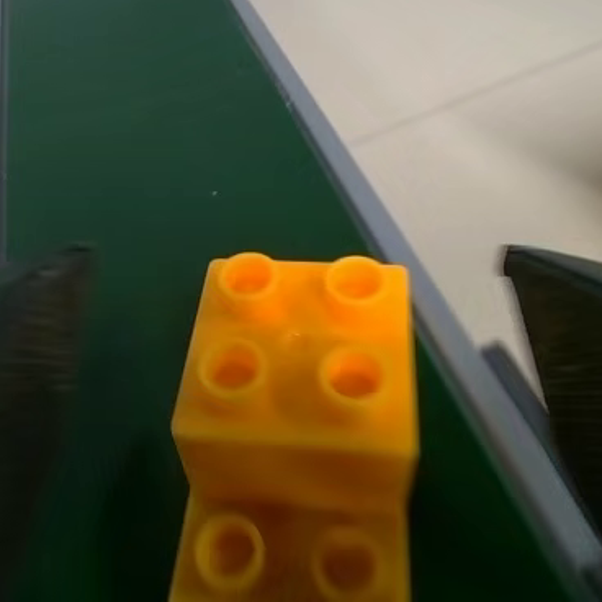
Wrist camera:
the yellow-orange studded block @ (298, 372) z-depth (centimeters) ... 8.5
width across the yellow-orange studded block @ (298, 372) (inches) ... 1.2
